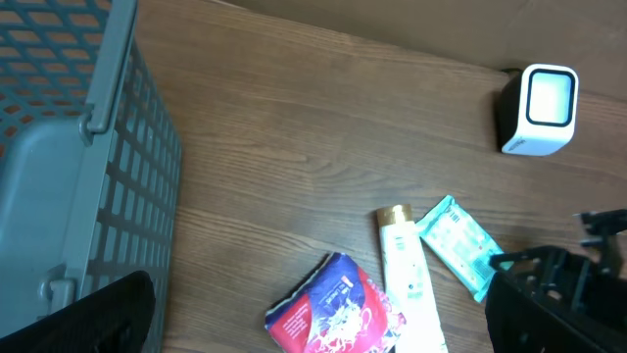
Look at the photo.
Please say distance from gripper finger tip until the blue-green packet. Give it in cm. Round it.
Distance is 42 cm.

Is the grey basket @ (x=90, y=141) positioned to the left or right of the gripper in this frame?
My answer: left.

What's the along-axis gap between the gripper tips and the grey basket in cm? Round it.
About 12 cm.

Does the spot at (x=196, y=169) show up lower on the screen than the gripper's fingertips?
No.

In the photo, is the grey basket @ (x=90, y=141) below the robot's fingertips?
No.

